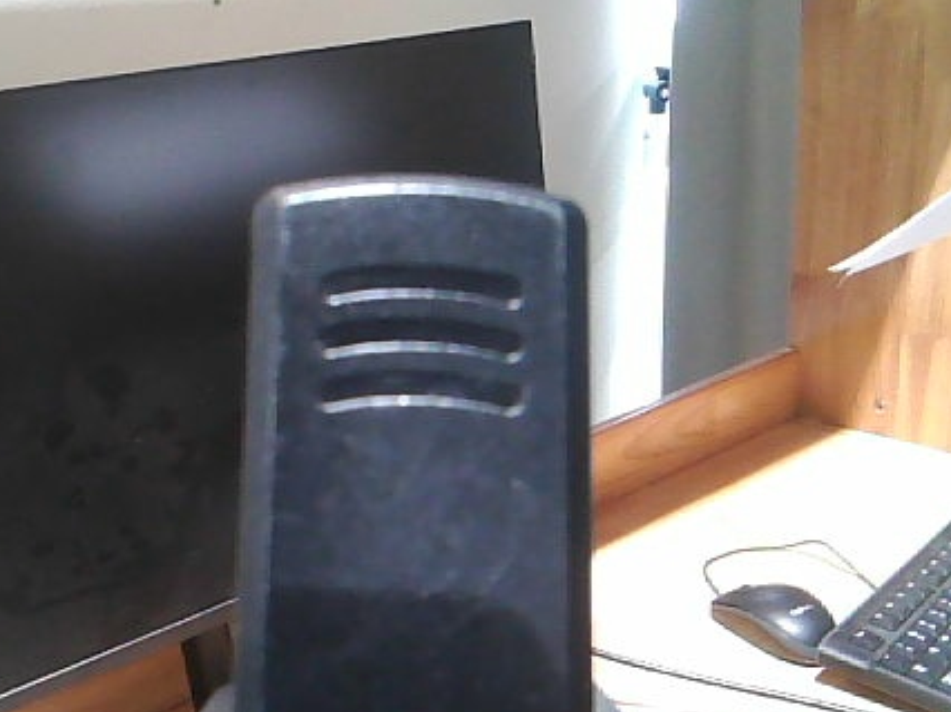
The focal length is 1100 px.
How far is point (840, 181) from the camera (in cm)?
114.7
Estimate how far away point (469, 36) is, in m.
0.693
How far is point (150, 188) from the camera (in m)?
0.590
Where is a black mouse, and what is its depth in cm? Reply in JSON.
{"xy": [777, 619], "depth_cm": 84.1}
